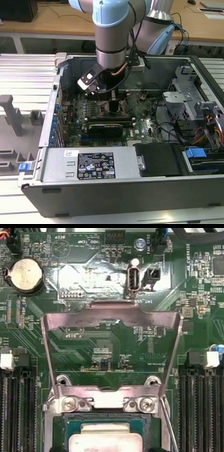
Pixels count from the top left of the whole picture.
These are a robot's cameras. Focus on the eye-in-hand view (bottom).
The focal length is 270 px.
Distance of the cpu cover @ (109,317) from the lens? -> About 6.7 inches.
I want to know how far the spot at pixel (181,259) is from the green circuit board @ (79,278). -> About 2.6 inches.
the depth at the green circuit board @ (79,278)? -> About 6.7 inches.
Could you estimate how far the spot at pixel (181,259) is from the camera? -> About 7.0 inches.
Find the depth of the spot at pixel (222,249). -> About 7.1 inches.
